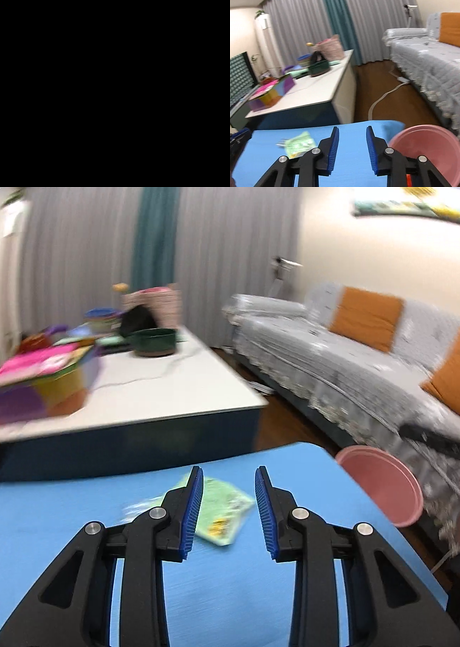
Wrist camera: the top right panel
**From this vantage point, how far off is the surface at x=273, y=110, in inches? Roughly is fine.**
16

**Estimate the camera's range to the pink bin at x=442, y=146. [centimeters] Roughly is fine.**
23

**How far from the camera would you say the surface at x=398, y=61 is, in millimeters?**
1145

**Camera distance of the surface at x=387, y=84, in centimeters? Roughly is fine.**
115

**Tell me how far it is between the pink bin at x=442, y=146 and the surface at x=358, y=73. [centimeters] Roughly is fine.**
155

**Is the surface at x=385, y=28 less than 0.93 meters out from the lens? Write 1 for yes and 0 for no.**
0

